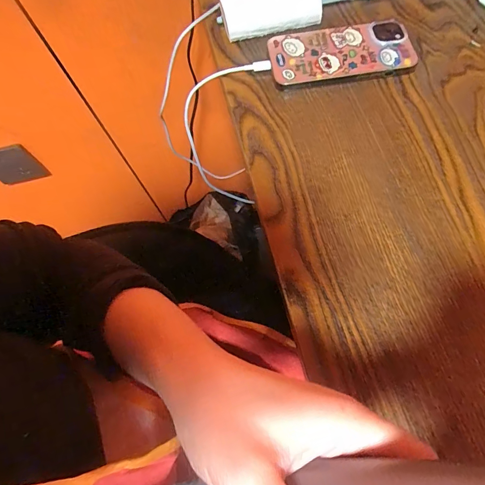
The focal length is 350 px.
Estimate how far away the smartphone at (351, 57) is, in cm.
35.2
